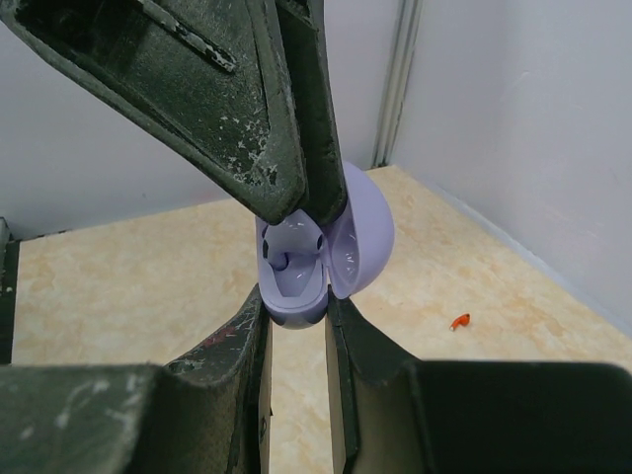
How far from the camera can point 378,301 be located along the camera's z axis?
53.1 centimetres

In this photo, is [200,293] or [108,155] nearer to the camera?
[200,293]

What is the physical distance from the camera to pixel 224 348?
86 mm

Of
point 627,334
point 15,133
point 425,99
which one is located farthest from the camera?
point 425,99

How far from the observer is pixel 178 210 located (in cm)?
66.3

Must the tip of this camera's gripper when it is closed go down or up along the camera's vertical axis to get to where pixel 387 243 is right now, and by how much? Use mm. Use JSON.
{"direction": "up", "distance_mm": 19}

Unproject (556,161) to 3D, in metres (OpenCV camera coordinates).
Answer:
(0.357, -0.117, 0.569)

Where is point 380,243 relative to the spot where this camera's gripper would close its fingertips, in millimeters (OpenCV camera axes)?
(23, -19, -35)

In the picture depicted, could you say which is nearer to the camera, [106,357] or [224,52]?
[224,52]

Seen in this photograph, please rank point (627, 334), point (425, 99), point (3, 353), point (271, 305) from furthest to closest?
point (425, 99), point (627, 334), point (3, 353), point (271, 305)

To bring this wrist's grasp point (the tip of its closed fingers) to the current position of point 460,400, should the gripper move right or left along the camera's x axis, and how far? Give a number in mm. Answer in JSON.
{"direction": "right", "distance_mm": 17}

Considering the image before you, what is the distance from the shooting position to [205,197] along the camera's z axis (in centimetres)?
76.2

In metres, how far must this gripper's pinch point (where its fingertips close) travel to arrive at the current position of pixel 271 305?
0.038

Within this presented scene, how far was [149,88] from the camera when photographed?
3.67 inches

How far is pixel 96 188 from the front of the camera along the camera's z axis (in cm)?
65.4

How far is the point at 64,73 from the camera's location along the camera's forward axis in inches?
3.51

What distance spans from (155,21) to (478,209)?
0.720 meters

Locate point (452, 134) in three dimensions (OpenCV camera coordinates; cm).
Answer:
(26.0, -20.0, 73.2)

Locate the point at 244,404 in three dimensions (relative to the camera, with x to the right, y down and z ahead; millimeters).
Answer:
(-14, 32, 75)

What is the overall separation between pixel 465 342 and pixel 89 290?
49.3 centimetres

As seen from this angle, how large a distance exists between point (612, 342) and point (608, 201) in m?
0.187

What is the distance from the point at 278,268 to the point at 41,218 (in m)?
0.690

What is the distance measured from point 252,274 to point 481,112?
1.558ft

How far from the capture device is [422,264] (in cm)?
60.2

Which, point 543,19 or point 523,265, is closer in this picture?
point 543,19

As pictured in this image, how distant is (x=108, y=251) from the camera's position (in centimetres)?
57.0

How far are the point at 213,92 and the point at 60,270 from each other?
55.8cm
